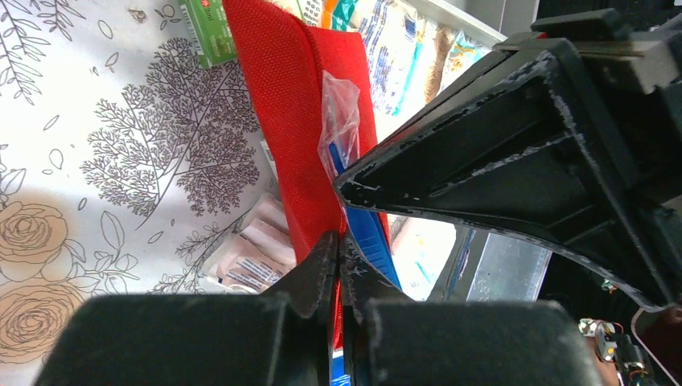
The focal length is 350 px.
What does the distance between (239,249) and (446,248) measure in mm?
255

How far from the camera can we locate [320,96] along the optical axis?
0.466 feet

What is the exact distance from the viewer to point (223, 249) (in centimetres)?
20.8

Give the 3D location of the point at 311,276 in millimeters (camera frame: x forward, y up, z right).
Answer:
(94, -22, -8)

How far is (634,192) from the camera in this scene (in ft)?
0.335

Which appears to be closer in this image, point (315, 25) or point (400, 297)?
point (400, 297)

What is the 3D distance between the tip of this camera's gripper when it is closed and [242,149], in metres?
0.094

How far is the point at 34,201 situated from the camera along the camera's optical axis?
14.5 cm

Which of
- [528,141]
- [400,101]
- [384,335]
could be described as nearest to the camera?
[384,335]

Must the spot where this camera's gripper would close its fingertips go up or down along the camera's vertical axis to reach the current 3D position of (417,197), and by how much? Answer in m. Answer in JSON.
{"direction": "up", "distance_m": 0.018}

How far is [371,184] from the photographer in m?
0.132

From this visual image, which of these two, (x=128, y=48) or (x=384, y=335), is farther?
(x=128, y=48)

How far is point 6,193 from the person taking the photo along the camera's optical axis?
0.456 feet

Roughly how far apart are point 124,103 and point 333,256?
0.127 metres

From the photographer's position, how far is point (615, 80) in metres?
0.085

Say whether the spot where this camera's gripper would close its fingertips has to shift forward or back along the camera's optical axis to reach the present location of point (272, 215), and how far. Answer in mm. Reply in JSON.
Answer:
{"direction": "forward", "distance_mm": 83}

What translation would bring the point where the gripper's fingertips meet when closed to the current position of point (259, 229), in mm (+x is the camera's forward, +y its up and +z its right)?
(78, -3, -52)

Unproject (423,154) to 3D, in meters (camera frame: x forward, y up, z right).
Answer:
(0.122, 0.015, 0.028)

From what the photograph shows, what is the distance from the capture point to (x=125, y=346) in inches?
1.23

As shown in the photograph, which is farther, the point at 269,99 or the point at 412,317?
the point at 269,99

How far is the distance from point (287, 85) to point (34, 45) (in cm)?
10.0

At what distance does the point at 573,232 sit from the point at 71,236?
209 millimetres

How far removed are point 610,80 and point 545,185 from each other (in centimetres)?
4.2

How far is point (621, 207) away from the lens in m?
0.104

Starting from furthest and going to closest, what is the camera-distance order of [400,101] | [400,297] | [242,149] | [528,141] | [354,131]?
[400,101] > [242,149] > [354,131] > [528,141] > [400,297]

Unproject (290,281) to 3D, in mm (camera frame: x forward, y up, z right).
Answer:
(91, -22, -14)

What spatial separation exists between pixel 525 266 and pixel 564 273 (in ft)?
0.896
